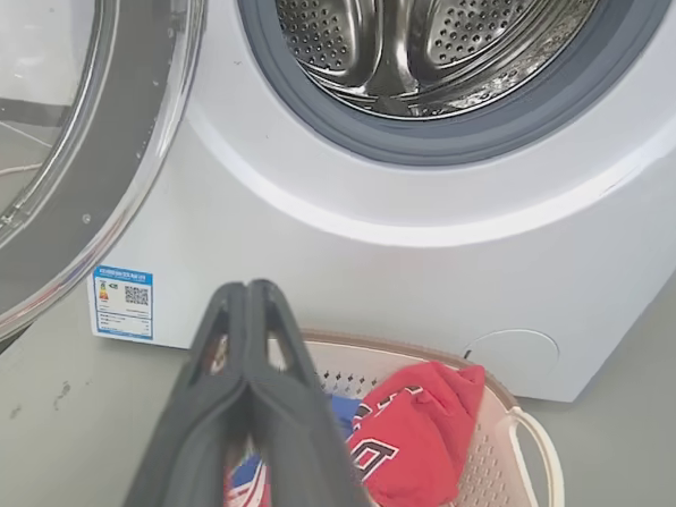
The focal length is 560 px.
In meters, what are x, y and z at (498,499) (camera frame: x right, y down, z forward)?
(0.146, 0.228, 0.528)

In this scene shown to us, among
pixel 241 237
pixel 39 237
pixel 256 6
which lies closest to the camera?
pixel 39 237

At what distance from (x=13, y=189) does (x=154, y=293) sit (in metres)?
0.317

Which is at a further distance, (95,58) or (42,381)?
(42,381)

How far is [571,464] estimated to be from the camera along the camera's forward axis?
69.5 centimetres

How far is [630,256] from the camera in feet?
1.927

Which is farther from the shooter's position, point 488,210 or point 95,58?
point 488,210

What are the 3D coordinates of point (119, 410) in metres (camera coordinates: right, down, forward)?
(-0.253, 0.181, 0.618)

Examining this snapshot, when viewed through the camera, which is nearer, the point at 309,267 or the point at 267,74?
the point at 267,74

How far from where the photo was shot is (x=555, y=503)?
45.4 centimetres

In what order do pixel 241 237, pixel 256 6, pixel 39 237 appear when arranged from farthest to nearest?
pixel 241 237, pixel 256 6, pixel 39 237

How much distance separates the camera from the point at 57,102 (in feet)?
1.036

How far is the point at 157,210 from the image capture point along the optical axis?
54.3 centimetres

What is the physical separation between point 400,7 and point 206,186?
1.491ft

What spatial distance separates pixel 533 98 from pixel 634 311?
0.271 meters

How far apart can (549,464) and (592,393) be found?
1.222 ft

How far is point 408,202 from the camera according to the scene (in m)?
0.563

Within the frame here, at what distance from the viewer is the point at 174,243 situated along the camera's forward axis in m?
0.572

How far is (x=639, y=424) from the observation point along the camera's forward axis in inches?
30.38

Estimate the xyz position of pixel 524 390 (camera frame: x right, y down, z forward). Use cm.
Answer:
(23.0, 17.2, 72.3)

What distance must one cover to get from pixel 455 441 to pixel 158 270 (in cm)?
35.0

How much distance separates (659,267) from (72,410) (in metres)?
0.648

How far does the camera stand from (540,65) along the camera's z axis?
20.93 inches
